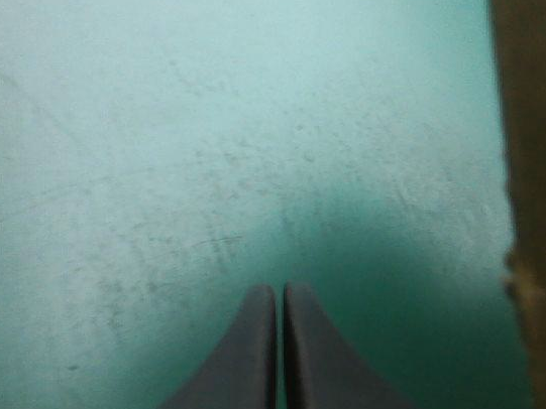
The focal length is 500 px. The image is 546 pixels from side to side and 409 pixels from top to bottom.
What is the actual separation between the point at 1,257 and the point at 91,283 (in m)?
0.046

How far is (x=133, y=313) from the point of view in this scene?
0.277 metres

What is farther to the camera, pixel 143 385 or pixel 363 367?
pixel 143 385

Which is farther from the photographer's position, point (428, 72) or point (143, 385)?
point (428, 72)

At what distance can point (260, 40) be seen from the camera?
1.256 feet

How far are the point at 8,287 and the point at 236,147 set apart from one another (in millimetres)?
160

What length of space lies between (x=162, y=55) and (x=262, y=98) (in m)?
0.076

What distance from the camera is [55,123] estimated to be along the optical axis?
0.301 m

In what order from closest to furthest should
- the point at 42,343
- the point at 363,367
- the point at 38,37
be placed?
the point at 363,367, the point at 42,343, the point at 38,37

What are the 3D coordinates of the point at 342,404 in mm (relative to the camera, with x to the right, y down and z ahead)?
(10, 28, 70)

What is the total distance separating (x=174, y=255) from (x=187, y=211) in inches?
1.18

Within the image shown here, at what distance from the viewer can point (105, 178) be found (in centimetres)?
29.9

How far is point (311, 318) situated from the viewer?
0.097 meters

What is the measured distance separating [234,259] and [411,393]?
0.442 ft

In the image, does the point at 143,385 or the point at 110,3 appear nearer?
the point at 143,385

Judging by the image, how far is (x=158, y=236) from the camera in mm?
298

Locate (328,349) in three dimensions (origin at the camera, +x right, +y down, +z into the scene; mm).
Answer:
(10, 25, 86)

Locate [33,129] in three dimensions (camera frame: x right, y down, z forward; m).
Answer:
(-0.140, -0.044, 0.295)

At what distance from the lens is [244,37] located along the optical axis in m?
0.380

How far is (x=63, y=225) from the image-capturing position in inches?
11.04

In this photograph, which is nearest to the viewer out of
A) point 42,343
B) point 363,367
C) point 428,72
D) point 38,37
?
point 363,367

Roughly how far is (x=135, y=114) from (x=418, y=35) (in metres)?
0.247

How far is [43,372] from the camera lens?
25.2cm
